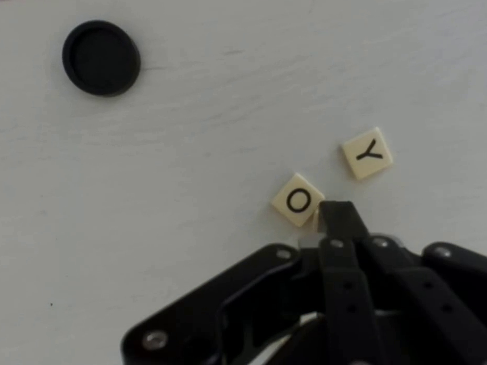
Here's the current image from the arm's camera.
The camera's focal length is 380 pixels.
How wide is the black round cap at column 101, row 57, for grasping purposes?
Just about 3.3 cm.

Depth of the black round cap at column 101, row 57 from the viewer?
It's 16.8 cm away.

